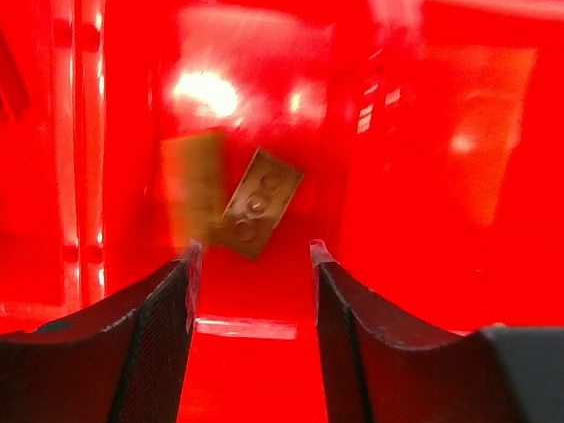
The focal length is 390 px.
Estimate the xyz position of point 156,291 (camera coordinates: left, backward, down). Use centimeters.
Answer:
(3.2, -9.9, 2.0)

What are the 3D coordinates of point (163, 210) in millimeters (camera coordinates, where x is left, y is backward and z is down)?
(73, -240, -1)

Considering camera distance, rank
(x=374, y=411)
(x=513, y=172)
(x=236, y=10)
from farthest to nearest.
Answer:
(x=513, y=172) → (x=236, y=10) → (x=374, y=411)

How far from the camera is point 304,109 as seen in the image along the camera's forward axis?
232 mm

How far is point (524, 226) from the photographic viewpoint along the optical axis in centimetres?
22.9

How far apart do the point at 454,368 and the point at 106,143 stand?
0.160 metres

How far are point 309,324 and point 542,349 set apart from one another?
6.31 inches

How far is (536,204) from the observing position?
221 millimetres

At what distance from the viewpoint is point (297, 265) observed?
9.81 inches

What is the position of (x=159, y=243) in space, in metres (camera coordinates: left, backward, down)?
(0.077, -0.244, 0.020)

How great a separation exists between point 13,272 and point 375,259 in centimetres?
21.1

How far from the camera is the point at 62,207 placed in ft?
0.543

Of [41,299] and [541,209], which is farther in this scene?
[541,209]

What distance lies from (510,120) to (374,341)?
8.97 inches

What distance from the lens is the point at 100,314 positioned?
0.083 metres

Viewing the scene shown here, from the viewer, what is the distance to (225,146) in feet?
0.768

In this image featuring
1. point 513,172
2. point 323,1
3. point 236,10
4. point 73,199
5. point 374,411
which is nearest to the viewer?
point 374,411

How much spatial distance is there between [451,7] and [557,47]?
68 mm

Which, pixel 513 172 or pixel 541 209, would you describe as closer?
pixel 541 209

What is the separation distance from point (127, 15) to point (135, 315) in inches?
5.89

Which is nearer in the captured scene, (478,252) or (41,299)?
(41,299)

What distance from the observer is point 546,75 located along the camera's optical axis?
0.220 meters

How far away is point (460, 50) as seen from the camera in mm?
229
